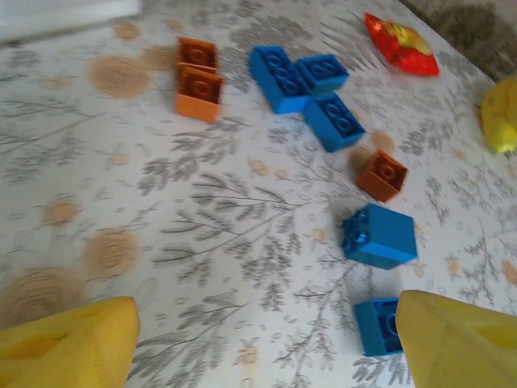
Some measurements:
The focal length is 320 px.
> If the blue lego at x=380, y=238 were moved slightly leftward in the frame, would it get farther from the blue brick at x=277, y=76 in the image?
no
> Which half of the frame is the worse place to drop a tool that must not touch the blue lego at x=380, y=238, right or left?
right
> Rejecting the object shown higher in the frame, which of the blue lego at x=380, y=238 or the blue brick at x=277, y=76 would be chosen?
the blue lego
